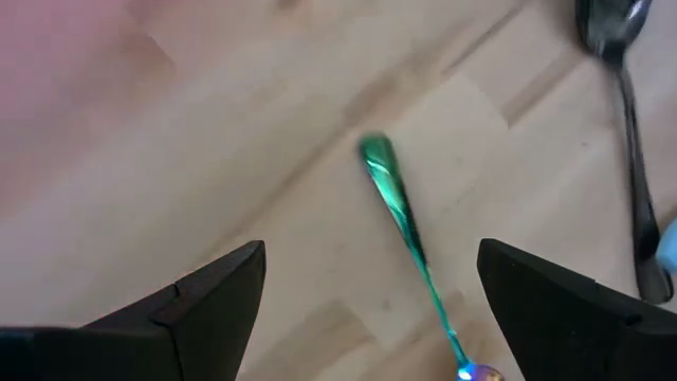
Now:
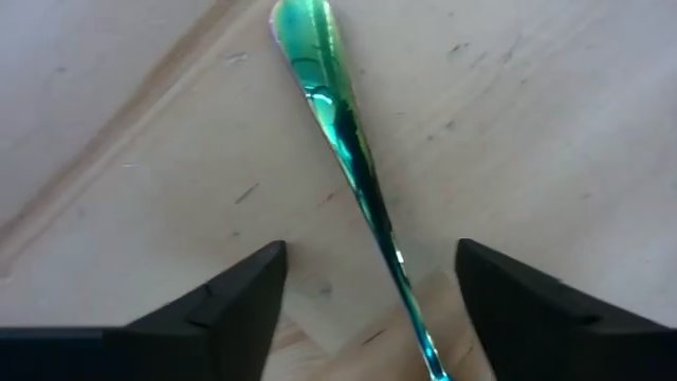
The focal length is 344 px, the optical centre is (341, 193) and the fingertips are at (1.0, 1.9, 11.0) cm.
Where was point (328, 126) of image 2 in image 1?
[385, 192]
